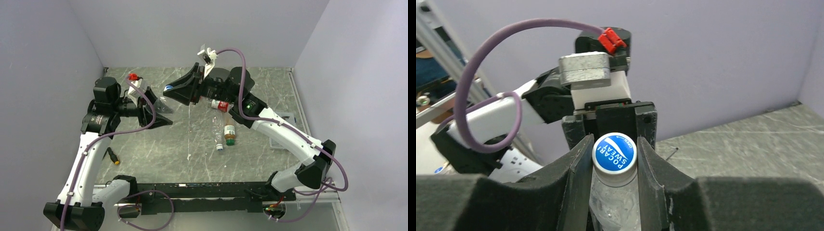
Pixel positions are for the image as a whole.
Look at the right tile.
**Question:** What depth would a depth sensor at the camera report for the blue cap seen at (x=614, y=153)? [cm] Digits only.
**Answer:** 13.1

